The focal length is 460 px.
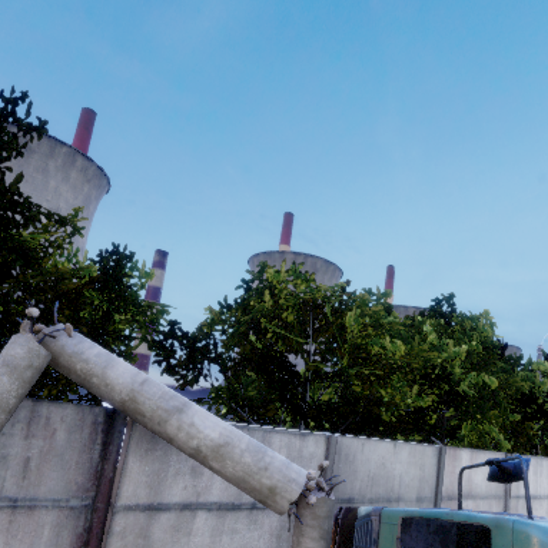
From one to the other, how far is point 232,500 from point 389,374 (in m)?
5.40

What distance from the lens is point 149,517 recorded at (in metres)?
4.60

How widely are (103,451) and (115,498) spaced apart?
48 cm

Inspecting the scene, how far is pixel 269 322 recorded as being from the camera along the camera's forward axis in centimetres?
1058

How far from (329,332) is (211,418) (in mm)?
5926

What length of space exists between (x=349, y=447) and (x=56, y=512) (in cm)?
387

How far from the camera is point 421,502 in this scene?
7276mm

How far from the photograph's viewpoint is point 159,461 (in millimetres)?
4743

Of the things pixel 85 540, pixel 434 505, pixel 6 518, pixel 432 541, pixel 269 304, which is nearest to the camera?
pixel 432 541

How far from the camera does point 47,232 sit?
10240 millimetres

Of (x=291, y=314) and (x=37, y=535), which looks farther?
(x=291, y=314)

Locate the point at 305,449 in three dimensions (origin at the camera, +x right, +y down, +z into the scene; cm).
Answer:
(43, 238, 588)

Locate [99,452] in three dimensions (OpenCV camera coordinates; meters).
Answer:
(-1.75, 1.84, 4.62)

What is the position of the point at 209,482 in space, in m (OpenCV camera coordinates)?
(-0.72, 2.40, 5.03)

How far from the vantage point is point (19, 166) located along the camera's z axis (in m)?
77.0

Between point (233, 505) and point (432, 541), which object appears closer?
point (432, 541)

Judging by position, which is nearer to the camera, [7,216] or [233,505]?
[233,505]

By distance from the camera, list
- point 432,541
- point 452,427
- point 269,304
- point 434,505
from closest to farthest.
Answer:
point 432,541 → point 434,505 → point 269,304 → point 452,427

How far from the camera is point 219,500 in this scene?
5.07 metres

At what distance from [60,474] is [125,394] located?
1003 millimetres

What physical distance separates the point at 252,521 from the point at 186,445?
68.7 inches

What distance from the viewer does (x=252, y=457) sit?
4.34 metres

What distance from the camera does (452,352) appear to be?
34.6 ft
